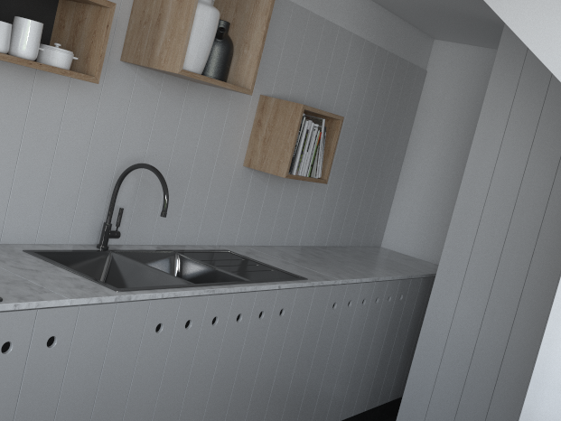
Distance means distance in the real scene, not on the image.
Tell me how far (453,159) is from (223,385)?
8.56ft

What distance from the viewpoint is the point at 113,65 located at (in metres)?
2.95

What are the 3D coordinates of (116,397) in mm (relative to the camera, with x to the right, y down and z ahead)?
(-522, 597, 2549)

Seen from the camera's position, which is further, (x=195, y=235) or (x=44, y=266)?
(x=195, y=235)

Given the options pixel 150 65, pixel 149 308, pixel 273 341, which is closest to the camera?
pixel 149 308

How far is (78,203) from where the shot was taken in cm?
298

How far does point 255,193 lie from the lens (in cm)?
393

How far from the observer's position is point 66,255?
285 cm

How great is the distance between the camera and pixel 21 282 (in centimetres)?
232

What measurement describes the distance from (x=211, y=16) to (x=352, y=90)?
167 cm

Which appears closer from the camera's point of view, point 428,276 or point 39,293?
point 39,293

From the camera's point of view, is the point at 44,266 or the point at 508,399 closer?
the point at 44,266

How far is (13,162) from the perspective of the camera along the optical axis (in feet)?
8.83

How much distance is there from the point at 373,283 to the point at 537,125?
3.71 feet

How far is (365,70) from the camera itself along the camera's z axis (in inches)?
178

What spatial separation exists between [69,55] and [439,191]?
3142 millimetres

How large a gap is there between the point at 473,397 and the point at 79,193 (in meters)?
2.29

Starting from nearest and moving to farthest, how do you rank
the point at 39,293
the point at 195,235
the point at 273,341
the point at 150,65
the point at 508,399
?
the point at 39,293 < the point at 150,65 < the point at 273,341 < the point at 195,235 < the point at 508,399

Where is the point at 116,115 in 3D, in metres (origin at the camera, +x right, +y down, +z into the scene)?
(-0.62, -0.36, 3.02)

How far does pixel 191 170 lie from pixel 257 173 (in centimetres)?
50

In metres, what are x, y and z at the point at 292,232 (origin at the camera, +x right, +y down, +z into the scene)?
(0.06, 0.12, 4.31)

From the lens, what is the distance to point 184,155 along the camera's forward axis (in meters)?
3.41

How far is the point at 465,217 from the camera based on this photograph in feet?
13.5
